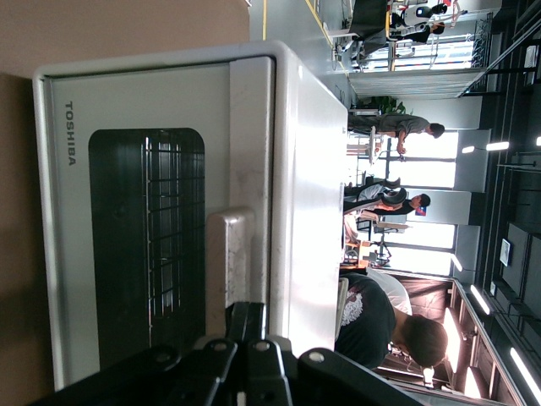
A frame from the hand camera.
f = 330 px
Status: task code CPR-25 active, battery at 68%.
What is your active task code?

The active task code is CPR-25.

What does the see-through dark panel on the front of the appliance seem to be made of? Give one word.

Glass

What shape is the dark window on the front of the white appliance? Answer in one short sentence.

It is a rectangle with rounded corners.

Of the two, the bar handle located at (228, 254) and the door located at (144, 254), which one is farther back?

the door

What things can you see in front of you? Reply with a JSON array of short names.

["toaster oven", "people", "windows", "ceiling lights", "curtain", "plant", "gripper"]

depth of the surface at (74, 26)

~10.8 inches

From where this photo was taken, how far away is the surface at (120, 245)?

~9.2 inches

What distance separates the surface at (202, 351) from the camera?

~4.1 inches

